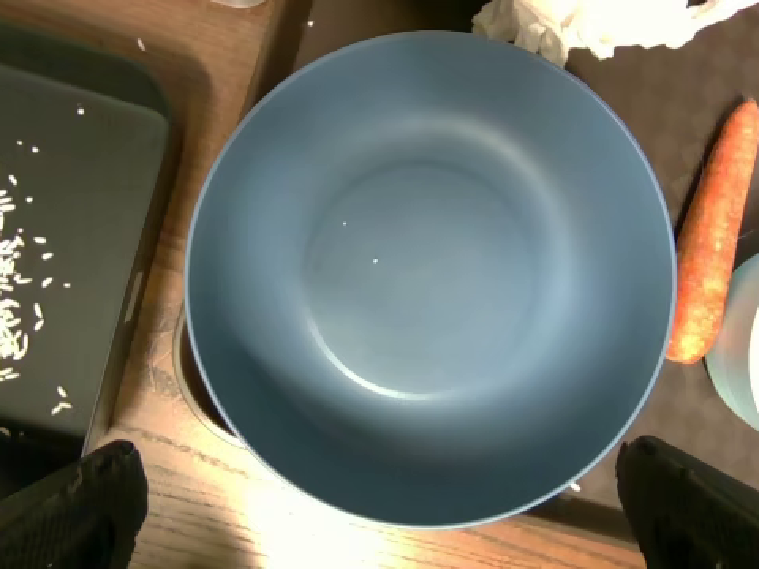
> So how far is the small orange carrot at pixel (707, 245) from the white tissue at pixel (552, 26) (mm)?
127 millimeters
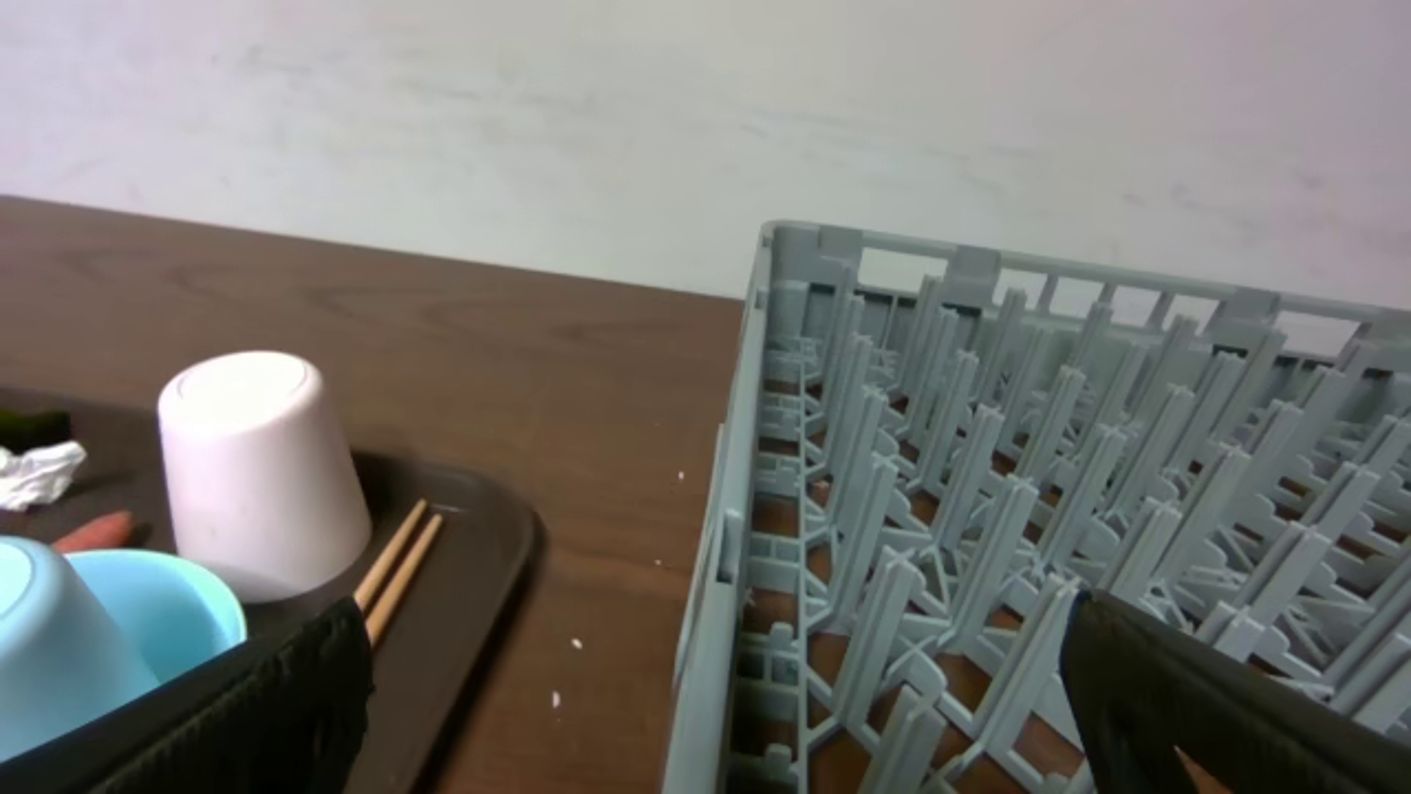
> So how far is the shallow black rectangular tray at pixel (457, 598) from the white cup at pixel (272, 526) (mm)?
78 millimeters
